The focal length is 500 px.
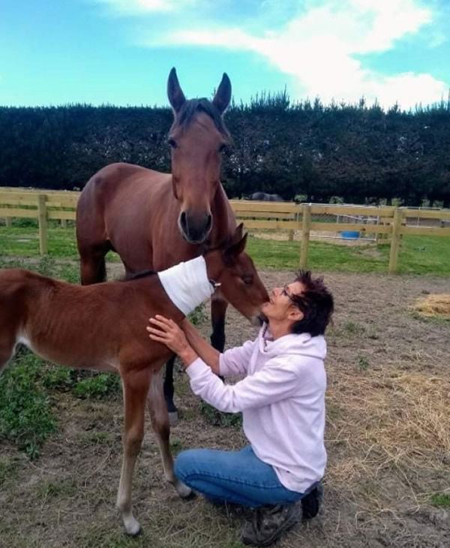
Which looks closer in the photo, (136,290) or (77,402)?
(136,290)

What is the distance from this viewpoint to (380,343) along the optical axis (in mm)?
5379

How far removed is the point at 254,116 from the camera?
960 inches

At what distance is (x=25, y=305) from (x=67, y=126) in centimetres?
2291

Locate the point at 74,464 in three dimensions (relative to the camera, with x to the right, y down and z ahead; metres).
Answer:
(-0.88, 1.12, 2.94)

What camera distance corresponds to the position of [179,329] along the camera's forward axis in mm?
2408

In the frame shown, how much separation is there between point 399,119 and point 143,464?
79.5 ft

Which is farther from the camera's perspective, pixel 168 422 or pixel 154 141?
pixel 154 141

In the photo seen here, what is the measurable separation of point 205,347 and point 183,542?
95cm

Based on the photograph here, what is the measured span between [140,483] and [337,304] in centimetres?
474

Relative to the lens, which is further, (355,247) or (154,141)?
(154,141)

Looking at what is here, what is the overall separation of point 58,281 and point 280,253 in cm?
883

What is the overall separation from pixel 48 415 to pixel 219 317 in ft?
4.78

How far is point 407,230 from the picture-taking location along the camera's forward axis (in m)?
9.82

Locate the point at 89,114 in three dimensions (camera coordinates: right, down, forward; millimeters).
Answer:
(-6425, -7564, 23734)

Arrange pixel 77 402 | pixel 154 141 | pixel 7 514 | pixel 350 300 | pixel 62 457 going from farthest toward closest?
pixel 154 141 > pixel 350 300 > pixel 77 402 > pixel 62 457 > pixel 7 514

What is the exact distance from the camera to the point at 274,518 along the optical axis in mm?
2314

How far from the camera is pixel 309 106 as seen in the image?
24641mm

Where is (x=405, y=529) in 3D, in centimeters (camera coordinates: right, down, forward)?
(91, 129, 252)

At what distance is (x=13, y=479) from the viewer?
2.75 meters

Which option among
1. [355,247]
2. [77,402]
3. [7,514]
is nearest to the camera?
[7,514]

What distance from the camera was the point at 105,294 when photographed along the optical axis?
2.59 m

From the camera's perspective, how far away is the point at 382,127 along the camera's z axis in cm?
2386
